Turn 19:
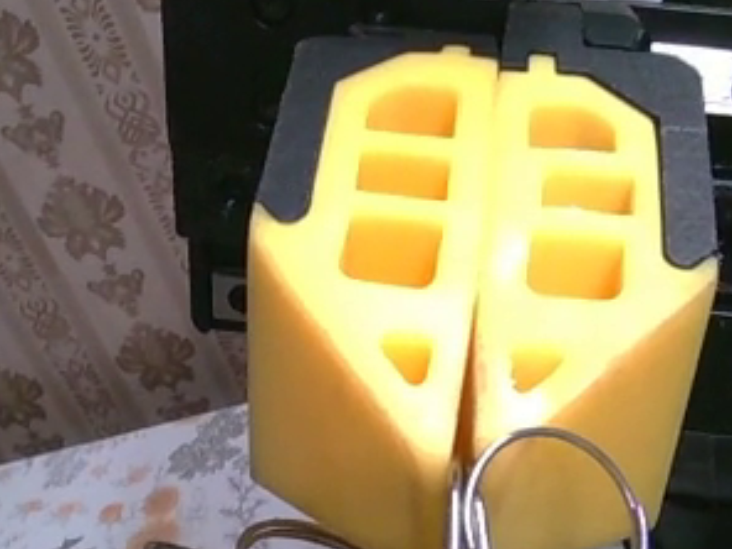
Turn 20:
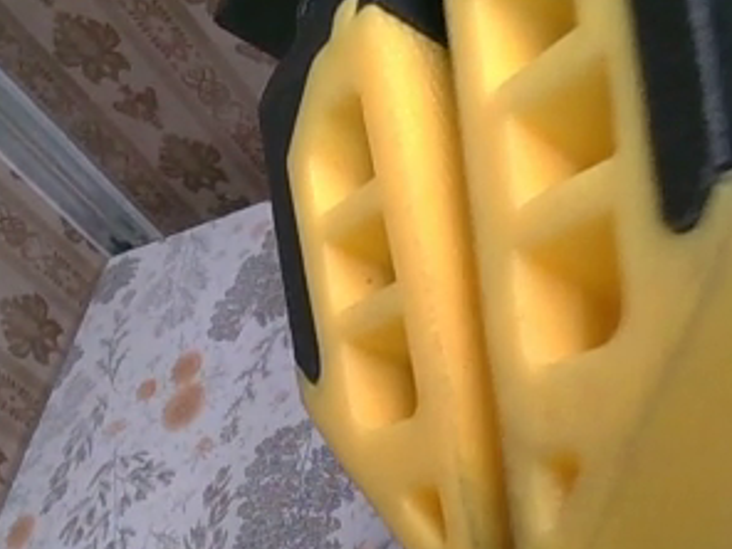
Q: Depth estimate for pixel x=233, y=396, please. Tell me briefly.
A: The camera is separated from pixel x=233, y=396 by 0.684 m.
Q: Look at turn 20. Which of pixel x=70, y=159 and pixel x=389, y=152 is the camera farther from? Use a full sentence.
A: Measured from the camera, the farther of pixel x=70, y=159 and pixel x=389, y=152 is pixel x=70, y=159.
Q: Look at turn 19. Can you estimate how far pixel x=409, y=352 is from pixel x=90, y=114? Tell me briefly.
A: distance from pixel x=90, y=114 to pixel x=409, y=352 is roughly 0.658 m
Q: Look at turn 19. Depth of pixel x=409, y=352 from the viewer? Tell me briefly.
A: The camera's distance to pixel x=409, y=352 comes out to 0.093 m.
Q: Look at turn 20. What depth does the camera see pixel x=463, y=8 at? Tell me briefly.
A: The distance from the camera to pixel x=463, y=8 is 0.088 m.
